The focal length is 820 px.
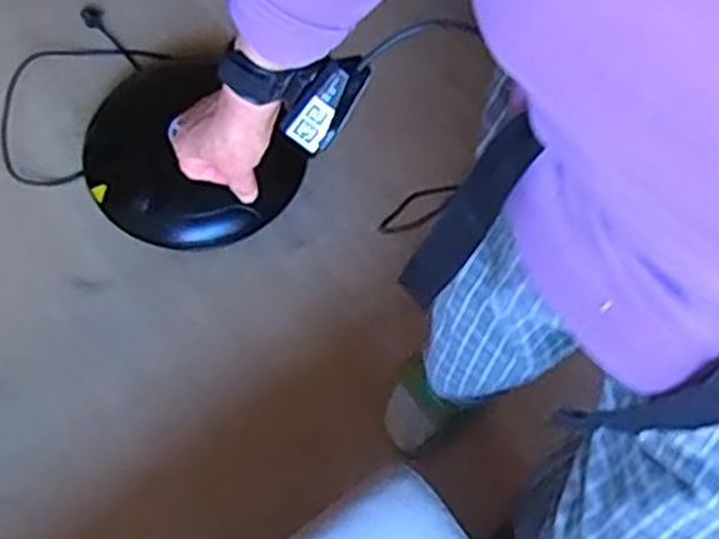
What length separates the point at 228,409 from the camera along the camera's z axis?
1.191 metres

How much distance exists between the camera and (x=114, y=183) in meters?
1.197

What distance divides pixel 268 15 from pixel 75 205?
3.024 ft

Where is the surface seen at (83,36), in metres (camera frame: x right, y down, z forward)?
(-0.485, -0.411, 1.394)

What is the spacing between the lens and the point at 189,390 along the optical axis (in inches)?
47.34

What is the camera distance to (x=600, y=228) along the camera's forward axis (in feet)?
1.281

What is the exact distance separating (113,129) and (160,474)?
0.511 metres

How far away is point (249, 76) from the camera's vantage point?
0.532 meters

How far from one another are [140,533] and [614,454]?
0.739 m

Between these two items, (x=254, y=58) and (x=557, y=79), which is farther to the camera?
(x=254, y=58)

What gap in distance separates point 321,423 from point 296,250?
0.253 metres

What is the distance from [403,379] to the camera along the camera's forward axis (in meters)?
1.172

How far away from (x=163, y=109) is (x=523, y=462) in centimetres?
73.7

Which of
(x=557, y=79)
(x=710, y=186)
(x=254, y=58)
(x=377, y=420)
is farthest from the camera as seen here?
(x=377, y=420)

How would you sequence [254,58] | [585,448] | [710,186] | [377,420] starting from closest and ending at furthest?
1. [710,186]
2. [254,58]
3. [585,448]
4. [377,420]

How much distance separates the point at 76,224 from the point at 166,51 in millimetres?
342

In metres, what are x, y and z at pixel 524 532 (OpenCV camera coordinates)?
(0.149, 0.230, 0.785)

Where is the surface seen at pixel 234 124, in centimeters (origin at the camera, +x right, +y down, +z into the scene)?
(-8.9, -10.5, 57.3)

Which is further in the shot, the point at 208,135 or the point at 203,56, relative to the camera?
the point at 203,56

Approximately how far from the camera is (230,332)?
4.005 feet

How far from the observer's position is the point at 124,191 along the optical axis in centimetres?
118.5

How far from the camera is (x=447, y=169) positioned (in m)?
1.253
